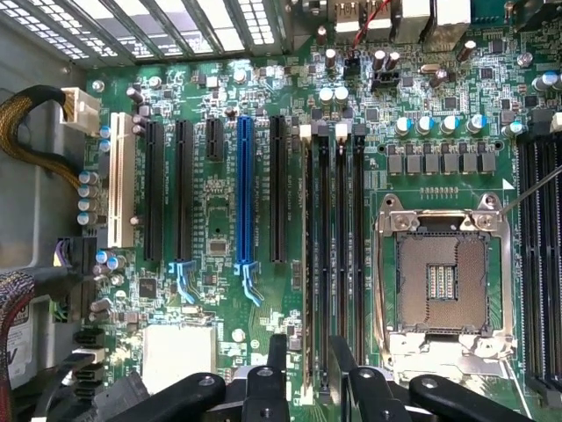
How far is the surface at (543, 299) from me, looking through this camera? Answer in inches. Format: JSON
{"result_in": 7.5}

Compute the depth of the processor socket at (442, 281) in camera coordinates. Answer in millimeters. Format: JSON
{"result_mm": 201}

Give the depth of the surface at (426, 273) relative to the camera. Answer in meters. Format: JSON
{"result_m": 0.202}

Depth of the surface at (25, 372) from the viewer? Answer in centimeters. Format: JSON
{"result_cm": 20.4}

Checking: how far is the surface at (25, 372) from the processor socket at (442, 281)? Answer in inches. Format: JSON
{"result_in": 10.0}

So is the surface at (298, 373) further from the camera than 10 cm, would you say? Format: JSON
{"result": true}

